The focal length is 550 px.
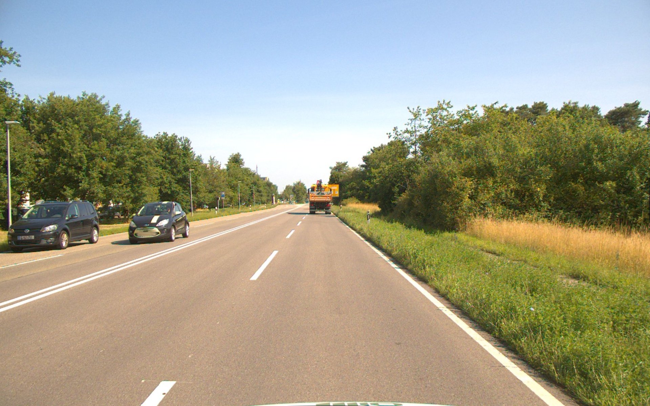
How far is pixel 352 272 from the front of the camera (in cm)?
1181

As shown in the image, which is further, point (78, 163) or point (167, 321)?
point (78, 163)

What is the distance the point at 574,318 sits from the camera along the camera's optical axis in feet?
18.5

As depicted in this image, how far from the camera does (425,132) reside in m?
51.2

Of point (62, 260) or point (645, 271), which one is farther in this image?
point (62, 260)

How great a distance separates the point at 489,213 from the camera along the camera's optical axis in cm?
2429

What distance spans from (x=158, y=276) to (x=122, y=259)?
4.06m

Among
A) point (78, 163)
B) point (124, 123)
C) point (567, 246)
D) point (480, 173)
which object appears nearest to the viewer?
point (567, 246)

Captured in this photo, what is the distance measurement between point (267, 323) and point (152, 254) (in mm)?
9735

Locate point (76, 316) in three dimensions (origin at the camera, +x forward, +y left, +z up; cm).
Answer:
(719, 334, -147)

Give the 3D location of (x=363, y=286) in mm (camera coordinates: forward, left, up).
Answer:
(9783, -590, -1486)

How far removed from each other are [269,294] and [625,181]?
64.4 feet

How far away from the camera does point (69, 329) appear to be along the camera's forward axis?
644 cm

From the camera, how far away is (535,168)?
83.9ft

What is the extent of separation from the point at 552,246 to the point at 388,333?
1049cm

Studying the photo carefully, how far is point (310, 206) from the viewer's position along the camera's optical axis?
61235 millimetres

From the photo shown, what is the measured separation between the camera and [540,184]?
23934mm

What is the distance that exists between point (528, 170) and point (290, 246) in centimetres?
1292

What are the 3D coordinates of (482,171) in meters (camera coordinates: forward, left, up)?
(26.87, -7.49, 1.32)

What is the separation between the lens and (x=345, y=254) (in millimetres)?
15807

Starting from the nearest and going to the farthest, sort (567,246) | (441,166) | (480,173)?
(567,246), (480,173), (441,166)

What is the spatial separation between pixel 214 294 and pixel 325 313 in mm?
2325

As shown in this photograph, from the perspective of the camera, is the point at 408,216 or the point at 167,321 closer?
the point at 167,321
